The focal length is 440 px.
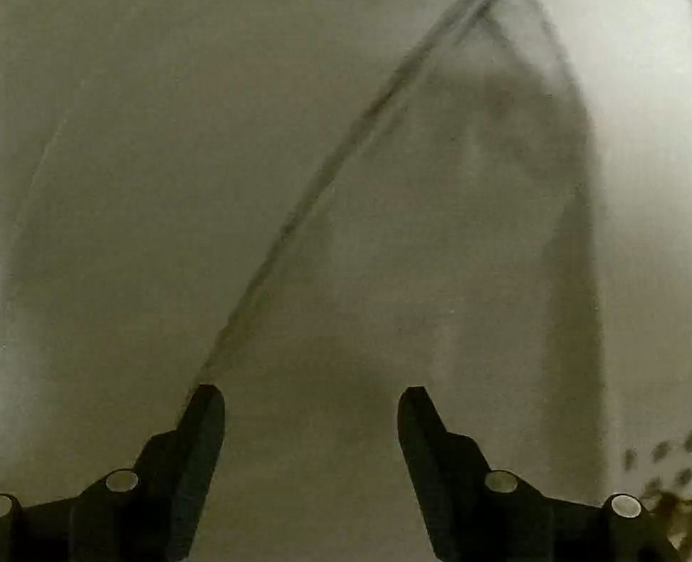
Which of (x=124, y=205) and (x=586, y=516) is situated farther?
(x=124, y=205)

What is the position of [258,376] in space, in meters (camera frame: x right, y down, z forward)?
(-0.034, 0.038, 0.168)

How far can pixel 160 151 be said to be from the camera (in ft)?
0.56

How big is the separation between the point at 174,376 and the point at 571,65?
230 mm

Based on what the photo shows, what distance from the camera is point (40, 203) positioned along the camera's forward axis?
169mm

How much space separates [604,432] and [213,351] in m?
0.18

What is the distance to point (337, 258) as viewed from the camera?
6.76 inches

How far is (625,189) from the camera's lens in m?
0.17

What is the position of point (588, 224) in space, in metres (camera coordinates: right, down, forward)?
(0.109, -0.025, 0.173)

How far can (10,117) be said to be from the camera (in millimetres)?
169

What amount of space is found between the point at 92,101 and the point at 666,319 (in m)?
0.30

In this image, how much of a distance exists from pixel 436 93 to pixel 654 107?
121 mm

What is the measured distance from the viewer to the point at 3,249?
0.16 metres

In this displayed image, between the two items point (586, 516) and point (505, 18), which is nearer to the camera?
point (586, 516)

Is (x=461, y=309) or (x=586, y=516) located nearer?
(x=586, y=516)

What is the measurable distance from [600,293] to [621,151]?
69 millimetres

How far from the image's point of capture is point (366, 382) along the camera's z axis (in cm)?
16.8

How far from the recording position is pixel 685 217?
0.562ft

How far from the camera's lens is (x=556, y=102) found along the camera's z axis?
174 mm

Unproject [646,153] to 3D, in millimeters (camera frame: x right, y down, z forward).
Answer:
(150, -63, 172)

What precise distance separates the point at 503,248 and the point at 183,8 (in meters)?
0.18
